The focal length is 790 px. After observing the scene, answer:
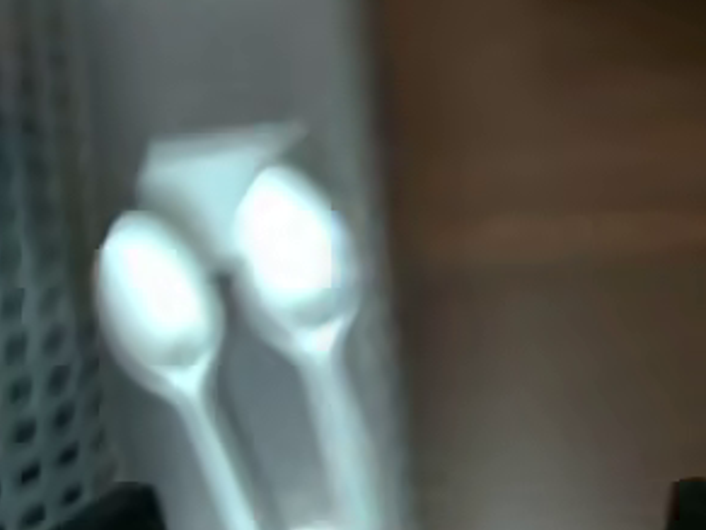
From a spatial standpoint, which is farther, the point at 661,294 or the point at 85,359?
the point at 85,359

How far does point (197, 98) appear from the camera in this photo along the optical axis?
31.8 centimetres

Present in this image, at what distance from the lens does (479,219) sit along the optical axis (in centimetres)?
29.9

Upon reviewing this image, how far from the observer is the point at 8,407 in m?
0.27

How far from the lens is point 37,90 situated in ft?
1.01

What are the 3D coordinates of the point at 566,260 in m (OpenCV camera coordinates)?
(0.081, -0.002, 0.293)

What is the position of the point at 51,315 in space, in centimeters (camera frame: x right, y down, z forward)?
(-11.3, 1.9, 30.2)

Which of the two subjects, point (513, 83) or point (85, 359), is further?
point (85, 359)

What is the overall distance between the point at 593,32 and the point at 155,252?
7.36 inches

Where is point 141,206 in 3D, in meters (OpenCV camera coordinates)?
(-0.085, -0.024, 0.322)

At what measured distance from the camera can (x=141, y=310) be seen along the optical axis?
306 millimetres

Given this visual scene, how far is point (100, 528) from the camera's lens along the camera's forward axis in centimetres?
8.0

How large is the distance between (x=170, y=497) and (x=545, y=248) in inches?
6.97

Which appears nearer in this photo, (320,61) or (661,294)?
(661,294)

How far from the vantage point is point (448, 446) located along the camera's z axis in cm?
30.2

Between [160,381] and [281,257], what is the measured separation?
0.07m

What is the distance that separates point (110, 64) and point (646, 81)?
0.699 ft

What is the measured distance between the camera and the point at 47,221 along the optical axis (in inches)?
12.04

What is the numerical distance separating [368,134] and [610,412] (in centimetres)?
14.1

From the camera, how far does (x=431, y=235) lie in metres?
0.30
